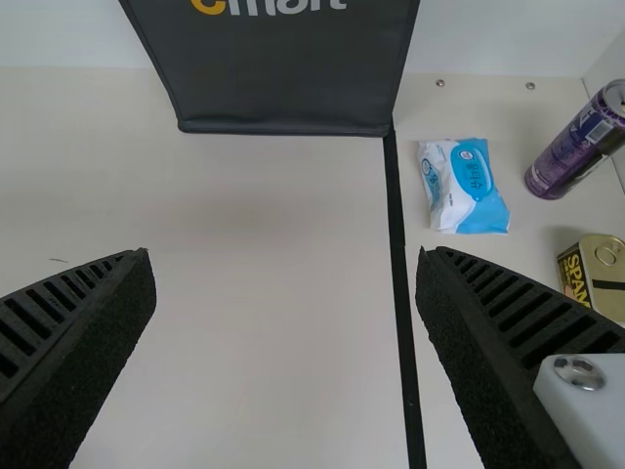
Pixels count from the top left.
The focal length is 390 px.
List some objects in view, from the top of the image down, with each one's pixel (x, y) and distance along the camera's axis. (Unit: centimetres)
- black emart bag: [252, 66]; 44.7 cm
- purple beverage can: [597, 132]; 39.3 cm
- blue white wipes packet: [462, 192]; 44.1 cm
- yellow spam can: [592, 272]; 40.9 cm

